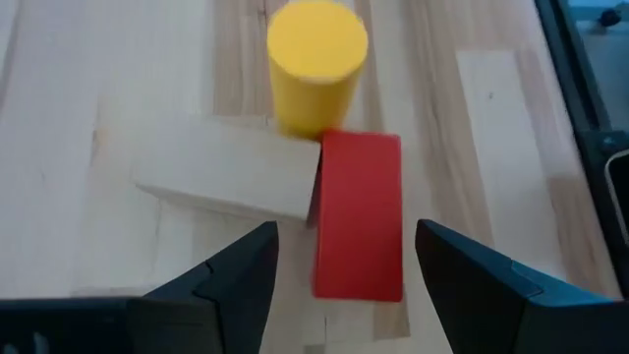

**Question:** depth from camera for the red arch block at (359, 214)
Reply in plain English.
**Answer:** That's 109 mm.

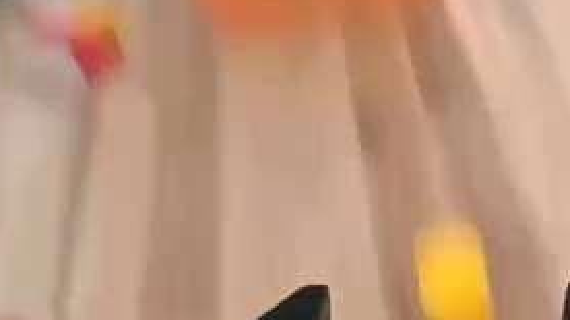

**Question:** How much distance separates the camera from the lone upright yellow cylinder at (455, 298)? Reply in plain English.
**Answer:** 267 mm or so.

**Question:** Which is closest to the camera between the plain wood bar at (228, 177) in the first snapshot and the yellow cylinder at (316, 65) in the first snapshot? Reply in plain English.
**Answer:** Should be the yellow cylinder.

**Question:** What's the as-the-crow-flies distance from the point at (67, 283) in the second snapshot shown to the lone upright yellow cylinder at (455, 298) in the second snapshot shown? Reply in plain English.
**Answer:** I get 236 mm.

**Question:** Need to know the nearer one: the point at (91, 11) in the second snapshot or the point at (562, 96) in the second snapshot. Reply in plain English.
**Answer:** the point at (562, 96) in the second snapshot

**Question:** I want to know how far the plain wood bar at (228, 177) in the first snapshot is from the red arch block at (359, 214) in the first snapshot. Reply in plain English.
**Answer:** About 47 mm, straight-line.

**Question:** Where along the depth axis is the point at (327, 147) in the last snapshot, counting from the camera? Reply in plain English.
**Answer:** Roughly 410 mm from the viewpoint.

